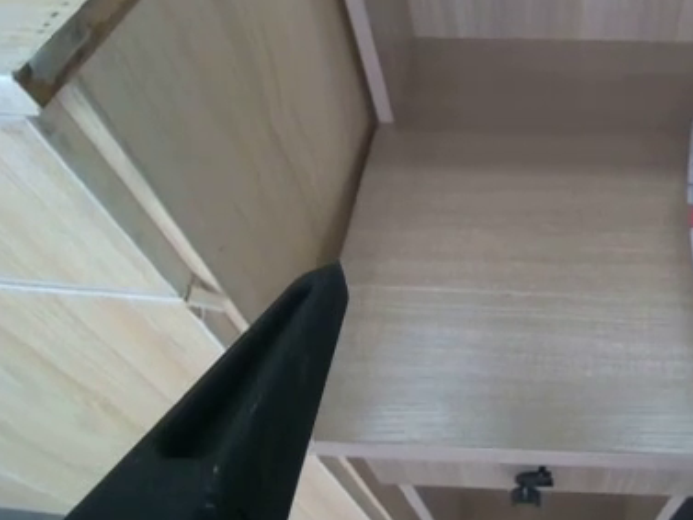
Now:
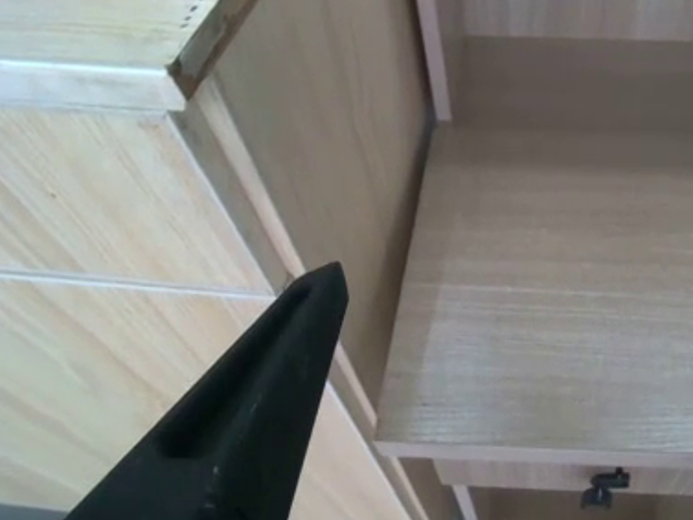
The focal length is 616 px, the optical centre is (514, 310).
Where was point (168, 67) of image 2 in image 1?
[15, 73]
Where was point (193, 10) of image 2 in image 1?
[54, 16]
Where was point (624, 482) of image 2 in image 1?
[547, 480]
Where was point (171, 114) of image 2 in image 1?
[31, 119]
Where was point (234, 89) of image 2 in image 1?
[104, 93]
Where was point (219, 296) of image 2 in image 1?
[126, 298]
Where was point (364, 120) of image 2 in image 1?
[285, 123]
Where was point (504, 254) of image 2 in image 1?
[436, 254]
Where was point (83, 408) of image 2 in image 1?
[26, 410]
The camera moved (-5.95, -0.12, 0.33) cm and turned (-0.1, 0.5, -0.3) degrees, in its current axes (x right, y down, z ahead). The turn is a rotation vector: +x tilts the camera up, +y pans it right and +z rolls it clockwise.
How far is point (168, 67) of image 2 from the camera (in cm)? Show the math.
Same point in image 1: (15, 73)
Lens distortion: small
Without the rotation = (15, 73) rotated by (0.1, -0.5, 0.3) degrees = (7, 67)
Parallax in x = 7 − 168 = -161 px
Pixels from centre = 7 − 514 = -507 px
Depth = (focal length × move right − pixels from centre × move ahead) / parallax = (616 × (-5.95) − (-507) × 0.33) / (-161) = (-3665.2 − (-167.31)) / (-161) = -3497.89 / (-161) = 21.7 cm
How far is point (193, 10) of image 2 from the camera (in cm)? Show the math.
Same point in image 1: (54, 16)
Lens distortion: small
Without the rotation = (54, 16) rotated by (0.1, -0.5, 0.3) degrees = (47, 10)
Parallax in x = 47 − 193 = -146 px
Pixels from centre = 47 − 514 = -467 px
Depth = (focal length × move right − pixels from centre × move ahead) / parallax = (616 × (-5.95) − (-467) × 0.33) / (-146) = (-3665.2 − (-154.11)) / (-146) = -3511.09 / (-146) = 24.0 cm
